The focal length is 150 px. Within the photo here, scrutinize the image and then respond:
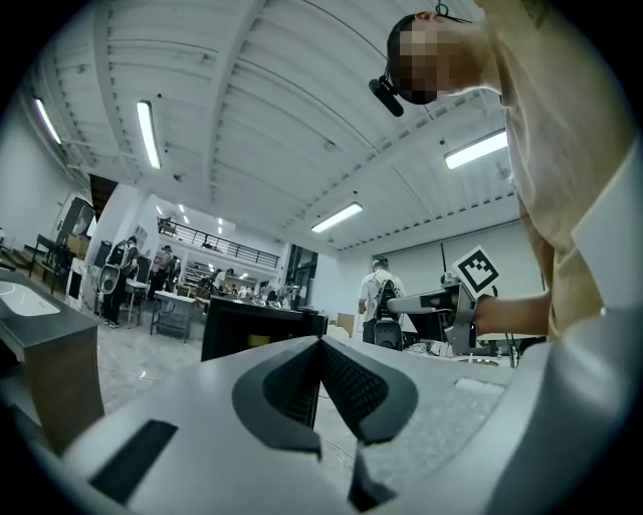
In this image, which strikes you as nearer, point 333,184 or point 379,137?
point 379,137

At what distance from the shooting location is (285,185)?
2.388m

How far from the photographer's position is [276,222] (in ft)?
11.814

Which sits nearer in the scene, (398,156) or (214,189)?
(398,156)

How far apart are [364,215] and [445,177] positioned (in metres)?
1.620

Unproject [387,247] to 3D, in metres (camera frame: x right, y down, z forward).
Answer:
(1.628, -0.258, 3.609)

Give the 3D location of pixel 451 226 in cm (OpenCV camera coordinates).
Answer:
(259.2, -63.1, 246.2)

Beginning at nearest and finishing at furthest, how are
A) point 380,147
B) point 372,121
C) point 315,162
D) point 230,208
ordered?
point 372,121, point 380,147, point 315,162, point 230,208

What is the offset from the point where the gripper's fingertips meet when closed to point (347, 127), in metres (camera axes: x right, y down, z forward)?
(0.268, -1.507, 1.249)

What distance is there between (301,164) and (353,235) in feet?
7.597

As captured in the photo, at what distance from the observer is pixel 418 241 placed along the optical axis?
118.72 inches

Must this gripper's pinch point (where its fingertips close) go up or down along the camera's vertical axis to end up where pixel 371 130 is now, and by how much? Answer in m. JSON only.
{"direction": "up", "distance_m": 1.504}

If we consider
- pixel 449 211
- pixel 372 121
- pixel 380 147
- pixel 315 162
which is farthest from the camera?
pixel 449 211

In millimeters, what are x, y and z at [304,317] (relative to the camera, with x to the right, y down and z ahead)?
(-70, 240, 589)

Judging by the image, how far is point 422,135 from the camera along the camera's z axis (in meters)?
1.173

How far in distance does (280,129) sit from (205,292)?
3.597 m

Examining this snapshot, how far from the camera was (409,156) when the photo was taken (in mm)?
1577

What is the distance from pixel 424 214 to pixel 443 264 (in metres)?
1.092

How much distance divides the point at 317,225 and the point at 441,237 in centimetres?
254.2

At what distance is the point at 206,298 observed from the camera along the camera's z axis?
2.992 m

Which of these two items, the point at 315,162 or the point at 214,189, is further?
the point at 214,189

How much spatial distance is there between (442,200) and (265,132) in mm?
2944

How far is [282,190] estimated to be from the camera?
8.244 feet

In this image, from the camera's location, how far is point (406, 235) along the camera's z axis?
10.612 feet

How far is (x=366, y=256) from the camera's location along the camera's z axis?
4051 mm

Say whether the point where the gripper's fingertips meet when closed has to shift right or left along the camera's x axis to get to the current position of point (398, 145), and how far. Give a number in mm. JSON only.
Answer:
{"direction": "right", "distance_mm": 874}

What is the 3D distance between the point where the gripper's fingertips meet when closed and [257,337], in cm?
61.5
